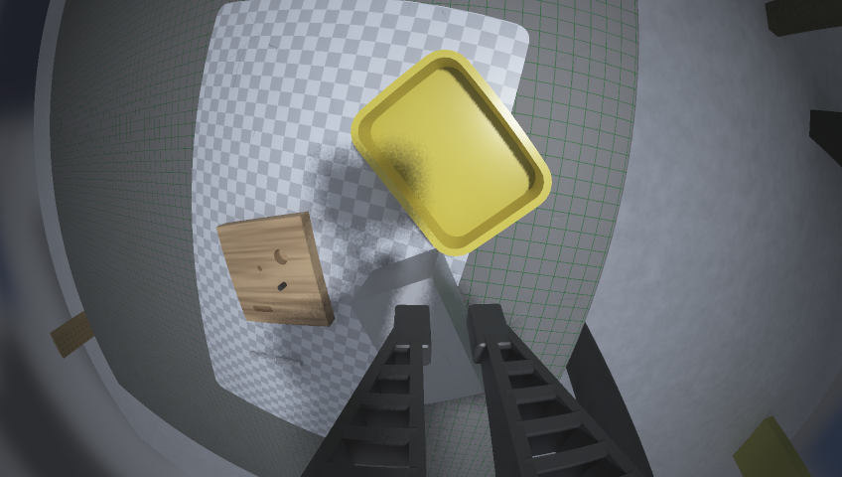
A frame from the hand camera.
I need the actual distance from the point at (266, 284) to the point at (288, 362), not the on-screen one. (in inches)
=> around 3 inches
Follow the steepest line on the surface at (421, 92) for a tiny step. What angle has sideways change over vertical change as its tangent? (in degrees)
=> around 90 deg
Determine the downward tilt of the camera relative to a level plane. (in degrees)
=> around 69 deg
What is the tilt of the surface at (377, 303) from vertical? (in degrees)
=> around 90 deg
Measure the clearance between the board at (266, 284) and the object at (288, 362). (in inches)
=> around 2 inches
